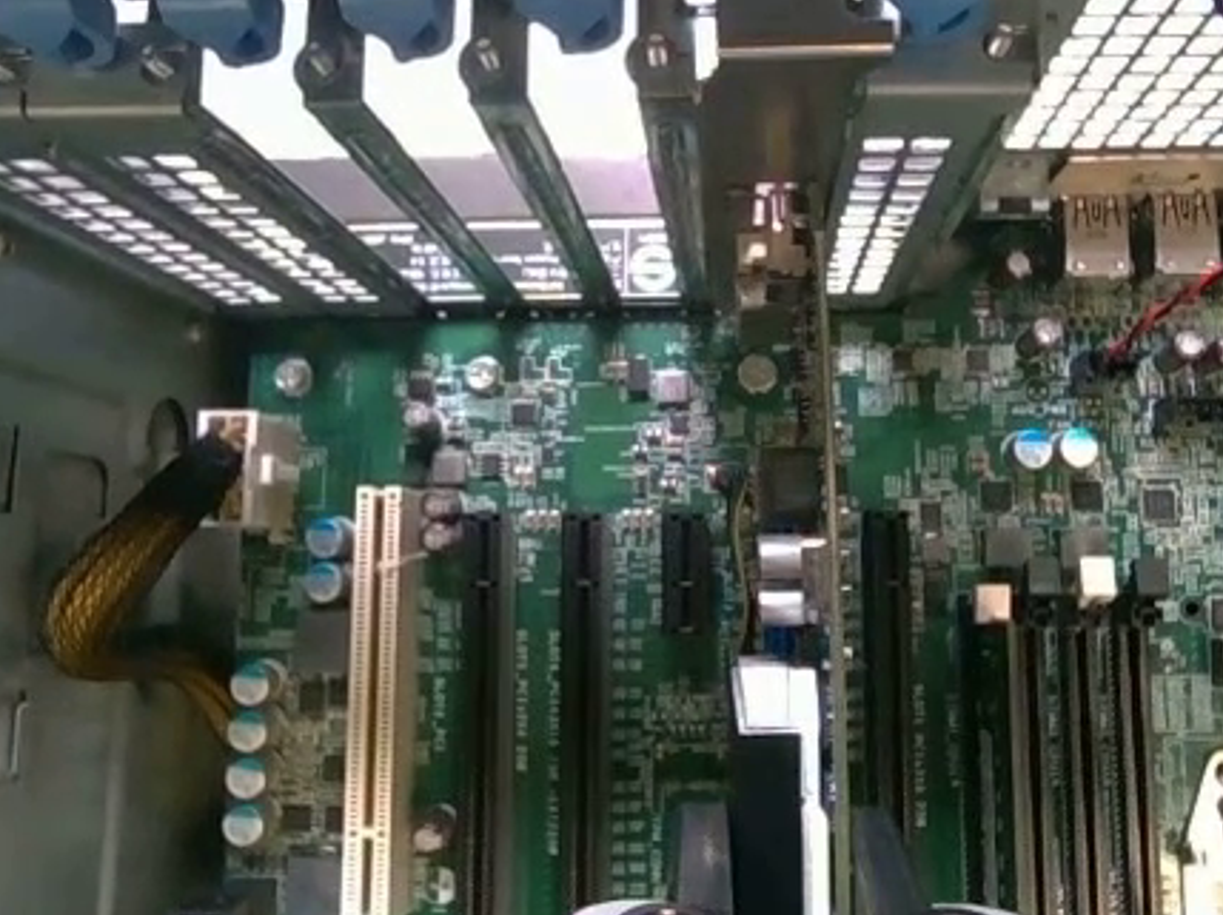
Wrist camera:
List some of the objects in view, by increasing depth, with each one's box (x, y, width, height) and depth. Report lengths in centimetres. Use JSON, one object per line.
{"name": "black memory slot", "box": [955, 596, 43, 308], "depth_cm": 22.4}
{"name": "black expansion slot", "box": [661, 510, 55, 126], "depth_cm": 22.9}
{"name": "black memory slot", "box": [861, 510, 51, 322], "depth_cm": 22.9}
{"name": "black memory slot", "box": [556, 513, 54, 393], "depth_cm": 23.2}

